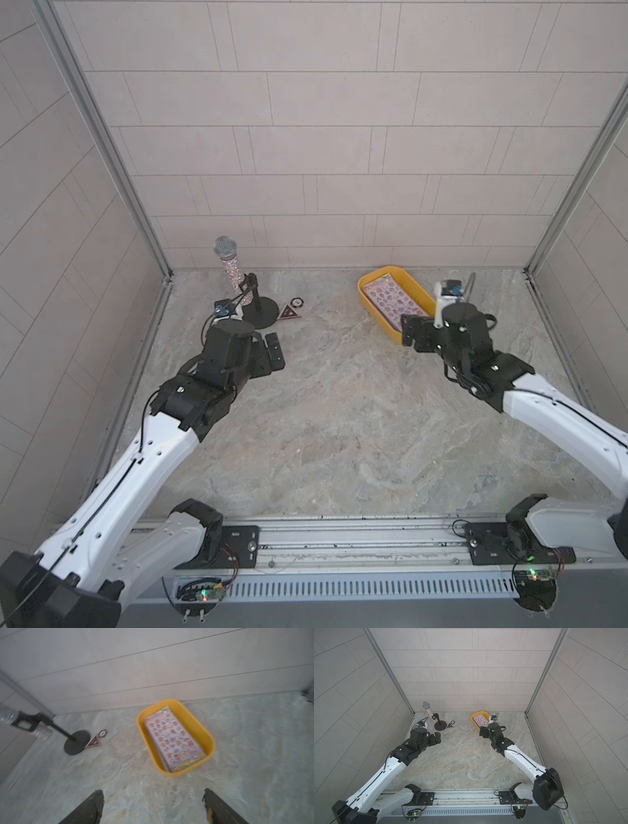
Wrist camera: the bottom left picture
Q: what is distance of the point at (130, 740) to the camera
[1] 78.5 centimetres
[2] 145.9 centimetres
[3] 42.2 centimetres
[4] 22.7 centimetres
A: 3
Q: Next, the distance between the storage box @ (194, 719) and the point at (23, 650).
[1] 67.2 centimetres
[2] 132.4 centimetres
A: 1
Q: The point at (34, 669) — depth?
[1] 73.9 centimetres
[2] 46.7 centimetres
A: 2
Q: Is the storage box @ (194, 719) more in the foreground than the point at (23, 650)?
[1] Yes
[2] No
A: 1
